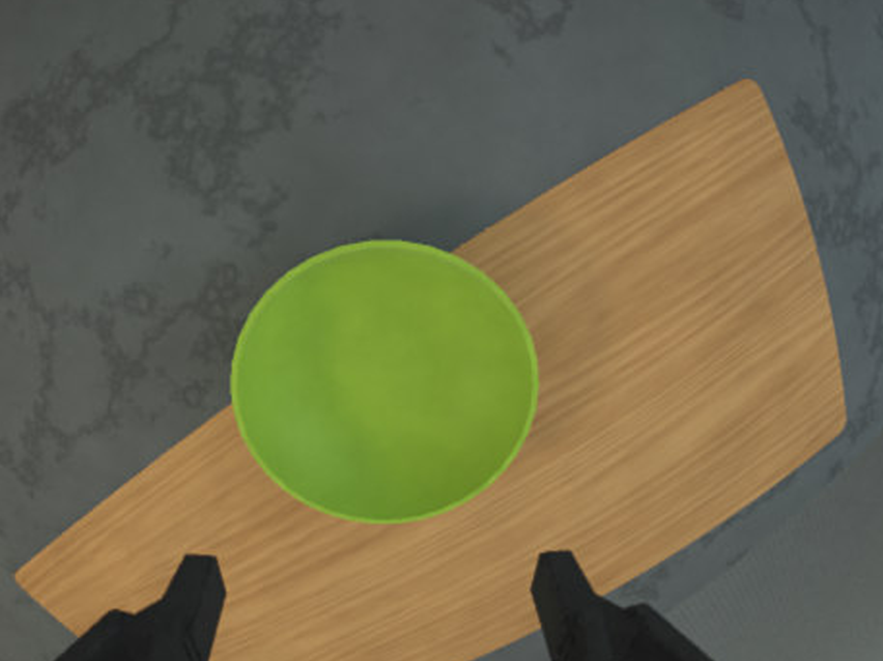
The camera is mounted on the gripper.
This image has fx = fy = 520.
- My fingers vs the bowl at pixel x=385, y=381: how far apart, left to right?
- 0.5 centimeters right.
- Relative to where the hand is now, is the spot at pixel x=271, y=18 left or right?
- Left, no doubt.
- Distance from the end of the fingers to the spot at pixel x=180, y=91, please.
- The spot at pixel x=180, y=91 is 24.1 centimeters away.
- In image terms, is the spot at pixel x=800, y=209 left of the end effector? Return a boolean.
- False
